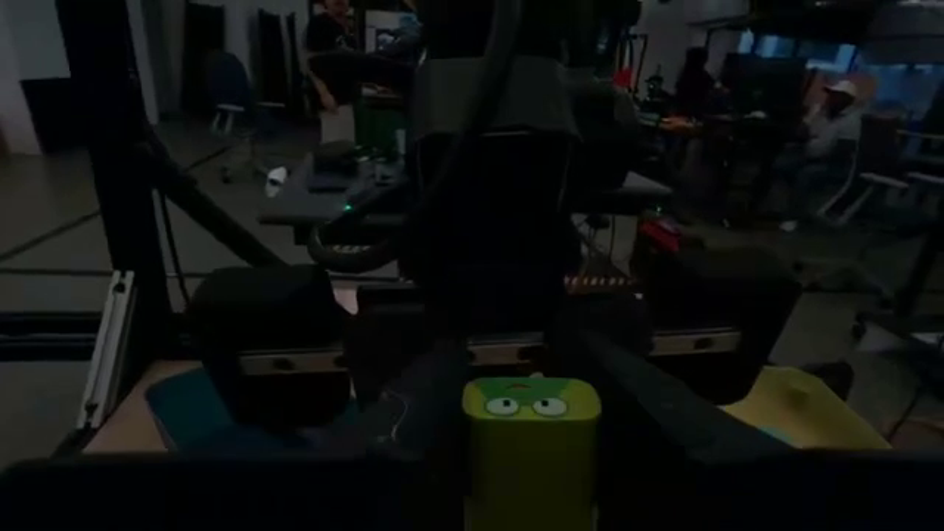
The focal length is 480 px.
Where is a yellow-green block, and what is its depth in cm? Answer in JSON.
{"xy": [533, 413], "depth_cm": 8.1}
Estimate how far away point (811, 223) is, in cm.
364.3
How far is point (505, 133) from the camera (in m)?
0.131
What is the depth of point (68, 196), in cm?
342.6
